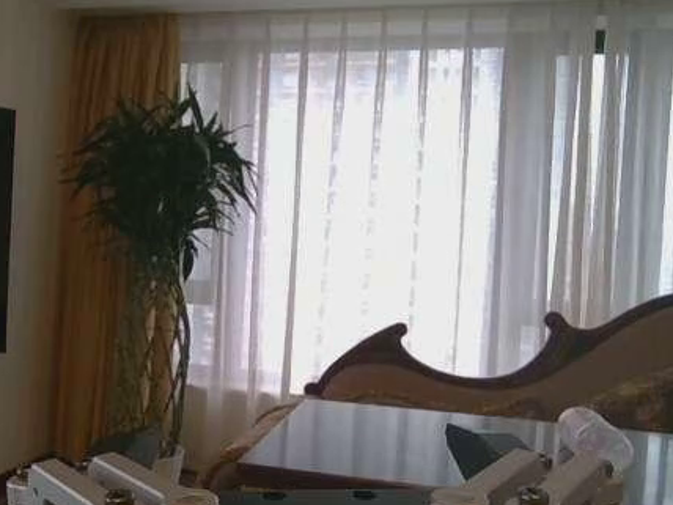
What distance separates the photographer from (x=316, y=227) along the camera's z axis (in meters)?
2.981

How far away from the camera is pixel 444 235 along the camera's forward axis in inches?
114.96

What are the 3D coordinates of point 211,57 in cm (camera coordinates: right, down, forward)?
(-62.8, -97.4, 311.1)

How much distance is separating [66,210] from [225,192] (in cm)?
94.1

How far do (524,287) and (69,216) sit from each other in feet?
7.148

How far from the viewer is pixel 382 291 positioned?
2.928 meters

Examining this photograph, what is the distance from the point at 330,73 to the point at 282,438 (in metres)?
2.440

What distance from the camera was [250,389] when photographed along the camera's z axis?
117.24 inches

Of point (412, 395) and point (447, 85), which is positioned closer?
point (412, 395)

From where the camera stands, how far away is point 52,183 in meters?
2.870

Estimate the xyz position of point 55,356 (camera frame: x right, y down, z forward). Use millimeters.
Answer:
(-1394, 513, 2930)

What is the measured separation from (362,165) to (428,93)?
1.457ft

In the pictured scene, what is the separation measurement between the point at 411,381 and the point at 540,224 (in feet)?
3.478

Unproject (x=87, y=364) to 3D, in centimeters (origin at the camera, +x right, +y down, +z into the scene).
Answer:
(-120.8, 54.0, 287.5)

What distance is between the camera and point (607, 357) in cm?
221.9

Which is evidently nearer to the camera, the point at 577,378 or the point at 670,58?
the point at 577,378

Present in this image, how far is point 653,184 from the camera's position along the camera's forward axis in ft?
9.425

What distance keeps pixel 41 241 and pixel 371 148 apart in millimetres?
1614

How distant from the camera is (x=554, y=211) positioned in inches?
113.84

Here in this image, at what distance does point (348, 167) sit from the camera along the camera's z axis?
2.982m

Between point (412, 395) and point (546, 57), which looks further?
point (546, 57)
